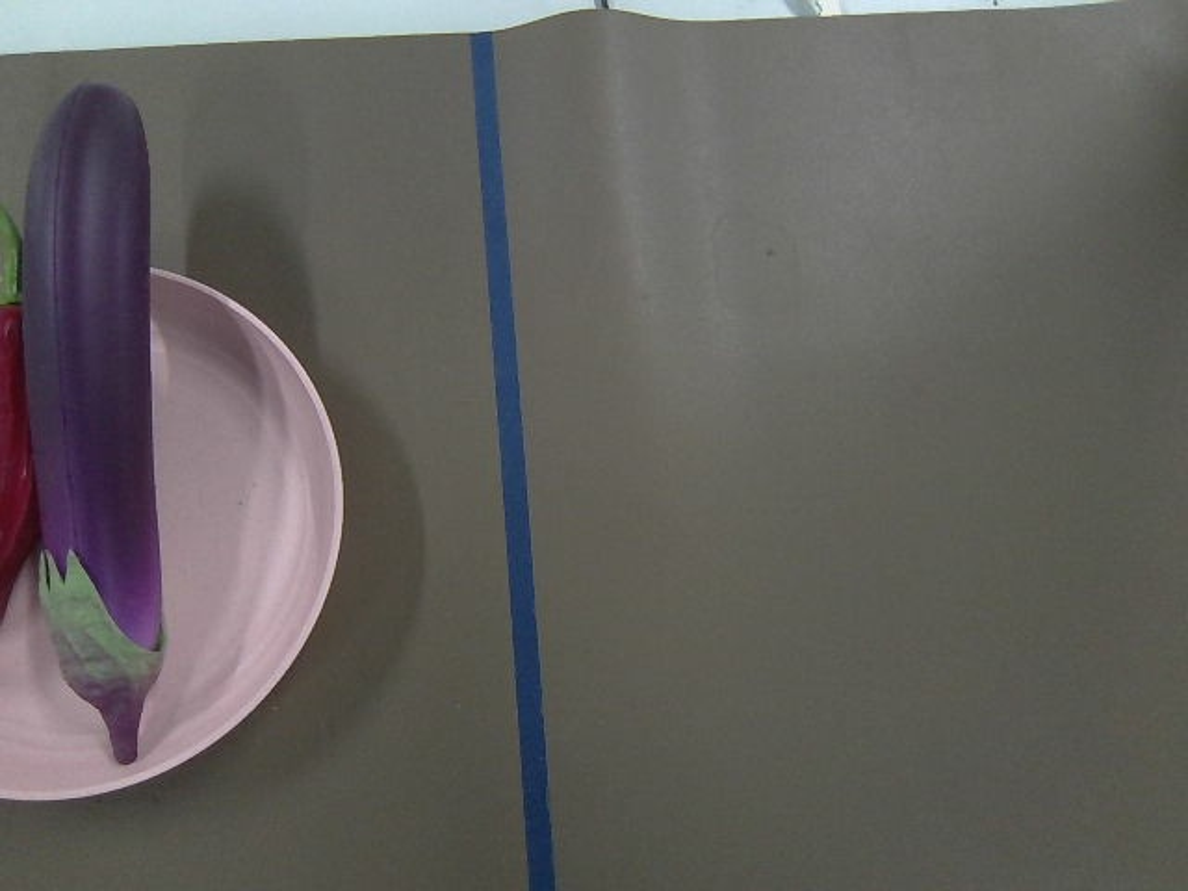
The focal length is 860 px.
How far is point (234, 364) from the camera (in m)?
0.356
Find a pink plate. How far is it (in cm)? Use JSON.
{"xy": [249, 472], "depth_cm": 35.1}
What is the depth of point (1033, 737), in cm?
35.0
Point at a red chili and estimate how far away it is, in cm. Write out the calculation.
Location: (19, 500)
Edge pixels: (18, 305), (18, 574)
Apparent size = 574 - 305 = 269 px
Physical size: about 10.1 cm
Depth = focal length * physical size / apparent size = 860 * 10.1 / 269 = 32.3 cm
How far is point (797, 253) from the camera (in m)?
0.385
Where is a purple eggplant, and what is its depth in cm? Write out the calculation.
Location: (88, 372)
Edge pixels: (81, 86), (100, 713)
Apparent size = sqrt((100 - 81)^2 + (713 - 86)^2) = 627 px
Physical size: about 23.3 cm
Depth = focal length * physical size / apparent size = 860 * 23.3 / 627 = 32.0 cm
